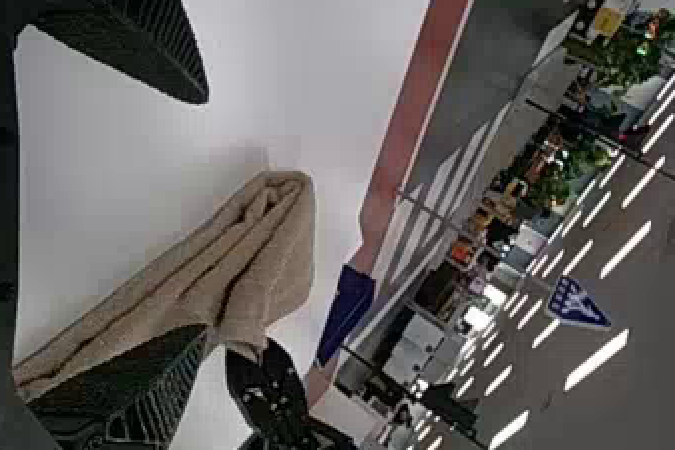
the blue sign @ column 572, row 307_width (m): 0.5
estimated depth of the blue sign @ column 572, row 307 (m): 3.3
